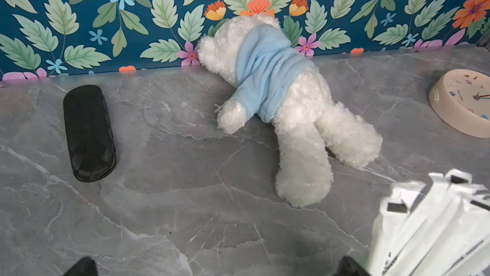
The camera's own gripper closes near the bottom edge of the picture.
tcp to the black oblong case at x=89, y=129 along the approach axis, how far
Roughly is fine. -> approx. 27 centimeters
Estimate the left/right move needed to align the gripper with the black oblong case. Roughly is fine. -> 19 centimeters left
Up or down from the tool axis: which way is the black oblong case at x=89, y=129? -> down
